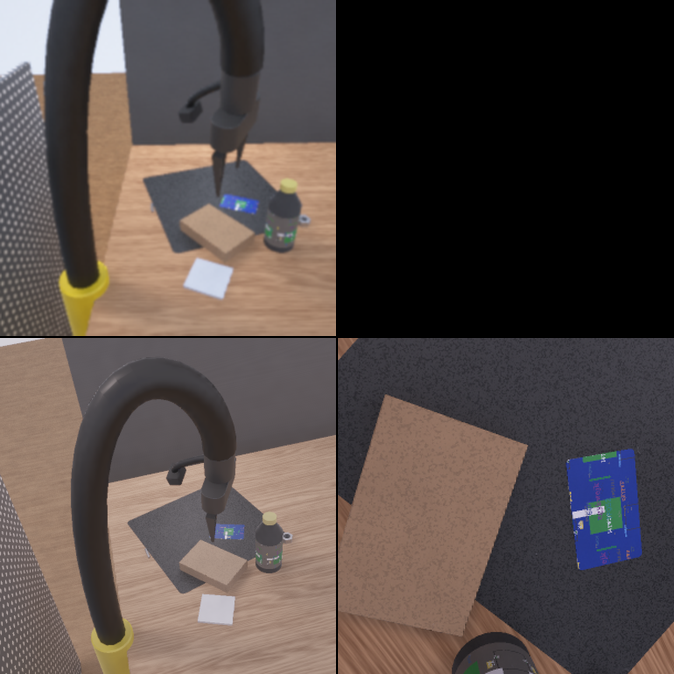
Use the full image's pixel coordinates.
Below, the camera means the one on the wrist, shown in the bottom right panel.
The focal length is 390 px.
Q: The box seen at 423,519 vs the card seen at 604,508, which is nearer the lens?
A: the box
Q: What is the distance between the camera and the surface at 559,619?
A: 30.2cm
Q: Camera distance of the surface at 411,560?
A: 24.1cm
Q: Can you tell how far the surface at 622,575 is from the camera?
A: 30.6cm
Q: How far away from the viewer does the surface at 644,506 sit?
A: 29.8cm
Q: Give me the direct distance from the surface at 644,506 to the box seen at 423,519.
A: 16.9cm
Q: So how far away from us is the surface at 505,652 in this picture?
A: 26.7cm
